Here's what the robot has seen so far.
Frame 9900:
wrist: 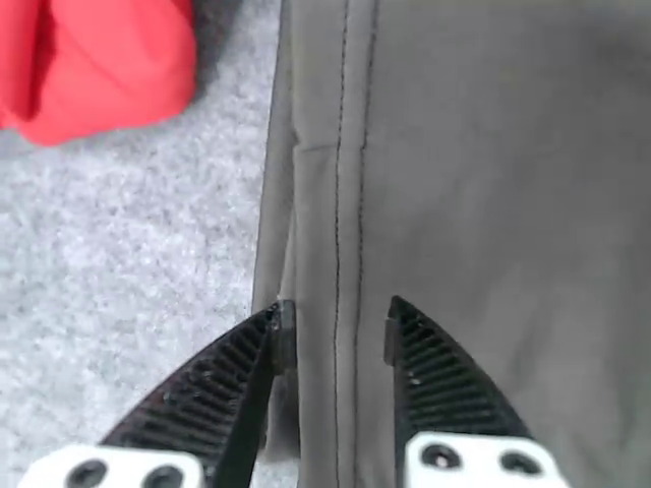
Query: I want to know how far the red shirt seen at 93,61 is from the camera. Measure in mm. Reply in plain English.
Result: Somewhere near 104 mm.
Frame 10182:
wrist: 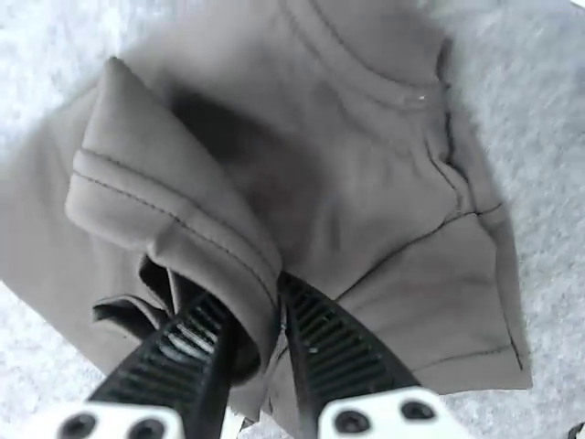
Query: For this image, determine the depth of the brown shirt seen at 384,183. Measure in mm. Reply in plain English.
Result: 167 mm or so.
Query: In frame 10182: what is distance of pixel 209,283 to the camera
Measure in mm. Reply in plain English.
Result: It's 106 mm away.
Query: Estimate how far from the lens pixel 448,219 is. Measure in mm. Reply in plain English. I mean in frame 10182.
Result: Around 171 mm.
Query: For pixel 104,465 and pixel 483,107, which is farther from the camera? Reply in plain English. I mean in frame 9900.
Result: The farther one is pixel 483,107.
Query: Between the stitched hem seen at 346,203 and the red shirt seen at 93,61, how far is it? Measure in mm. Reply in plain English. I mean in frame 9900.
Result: I get 69 mm.
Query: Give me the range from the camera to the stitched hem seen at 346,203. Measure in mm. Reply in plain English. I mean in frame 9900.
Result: I'd estimate 127 mm.
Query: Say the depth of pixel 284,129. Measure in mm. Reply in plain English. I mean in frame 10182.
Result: Depth: 162 mm.
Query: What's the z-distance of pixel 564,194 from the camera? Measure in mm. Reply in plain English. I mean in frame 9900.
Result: About 130 mm.
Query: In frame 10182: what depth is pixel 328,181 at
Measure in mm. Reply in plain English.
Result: It's about 169 mm away.
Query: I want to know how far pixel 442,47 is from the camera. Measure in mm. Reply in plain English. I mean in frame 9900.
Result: 118 mm, roughly.
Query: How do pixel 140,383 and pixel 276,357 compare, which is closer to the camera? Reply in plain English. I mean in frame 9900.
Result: That's pixel 276,357.
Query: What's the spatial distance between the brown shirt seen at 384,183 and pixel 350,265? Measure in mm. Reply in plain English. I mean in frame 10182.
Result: Roughly 38 mm in a straight line.
